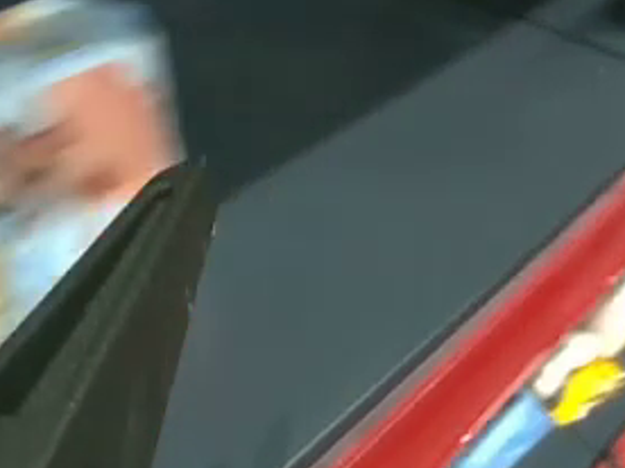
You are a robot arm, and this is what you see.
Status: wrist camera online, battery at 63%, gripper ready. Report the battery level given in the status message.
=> 63%
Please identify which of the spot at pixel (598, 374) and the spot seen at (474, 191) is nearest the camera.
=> the spot seen at (474, 191)
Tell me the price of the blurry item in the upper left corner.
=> Can't tell from the photo
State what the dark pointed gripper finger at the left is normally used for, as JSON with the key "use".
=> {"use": "gripping and holding objects"}
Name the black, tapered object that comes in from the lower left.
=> A gripper finger
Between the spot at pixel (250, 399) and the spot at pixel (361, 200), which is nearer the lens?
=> the spot at pixel (250, 399)
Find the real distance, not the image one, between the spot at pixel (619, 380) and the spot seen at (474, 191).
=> 491 millimetres
